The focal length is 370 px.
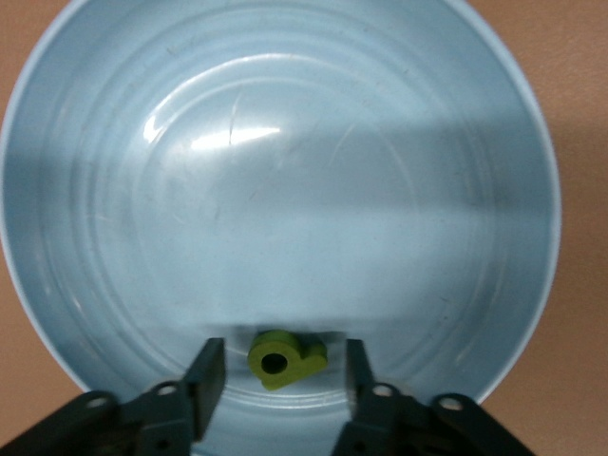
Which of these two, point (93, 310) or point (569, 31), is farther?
point (93, 310)

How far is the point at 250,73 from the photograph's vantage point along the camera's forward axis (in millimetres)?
136

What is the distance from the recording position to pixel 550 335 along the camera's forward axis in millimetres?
157

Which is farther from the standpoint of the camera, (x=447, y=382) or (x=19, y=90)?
(x=447, y=382)

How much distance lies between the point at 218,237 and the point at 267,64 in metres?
0.07

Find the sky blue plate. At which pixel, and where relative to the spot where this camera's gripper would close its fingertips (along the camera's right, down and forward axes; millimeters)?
[286,142], offset (2, -97, -22)

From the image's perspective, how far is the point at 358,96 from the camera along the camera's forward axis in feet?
0.44

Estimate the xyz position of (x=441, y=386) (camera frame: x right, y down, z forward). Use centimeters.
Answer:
(5.4, 6.2, 14.7)

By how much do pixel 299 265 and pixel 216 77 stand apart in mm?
80

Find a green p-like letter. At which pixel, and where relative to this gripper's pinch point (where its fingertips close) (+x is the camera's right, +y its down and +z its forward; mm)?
[286, 359], offset (1, -7, -4)

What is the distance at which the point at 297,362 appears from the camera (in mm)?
157

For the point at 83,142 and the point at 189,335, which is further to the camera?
the point at 189,335

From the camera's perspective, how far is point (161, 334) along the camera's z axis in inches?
6.56

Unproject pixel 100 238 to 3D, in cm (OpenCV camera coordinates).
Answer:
(-8.8, 0.3, 15.6)

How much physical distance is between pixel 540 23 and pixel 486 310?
105 millimetres

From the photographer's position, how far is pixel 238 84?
0.452 ft

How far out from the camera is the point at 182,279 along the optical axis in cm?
16.0

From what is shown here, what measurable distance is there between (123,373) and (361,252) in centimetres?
11.8

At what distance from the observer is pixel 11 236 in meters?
0.14
